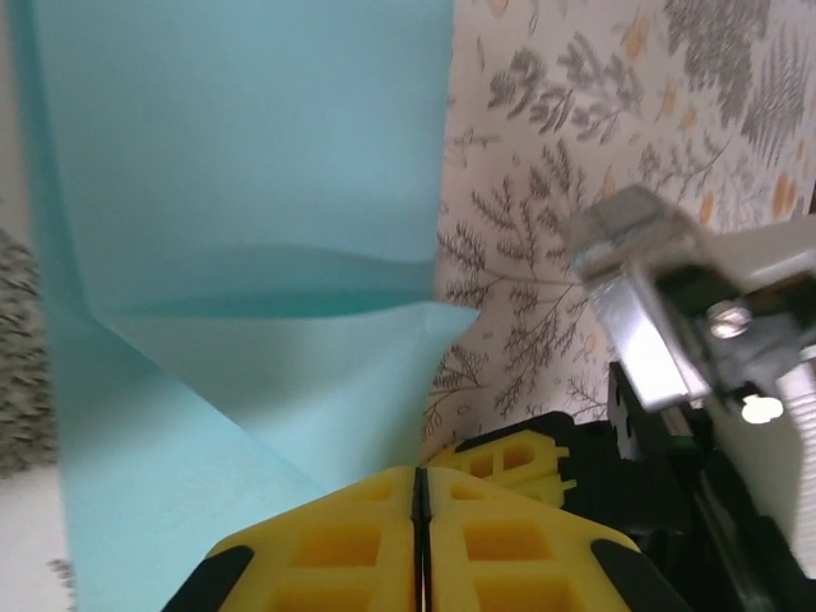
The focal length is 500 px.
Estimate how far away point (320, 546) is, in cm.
7.0
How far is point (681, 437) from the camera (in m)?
0.13
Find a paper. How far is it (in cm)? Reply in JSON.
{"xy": [236, 156], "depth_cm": 10.4}
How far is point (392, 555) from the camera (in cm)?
6.1
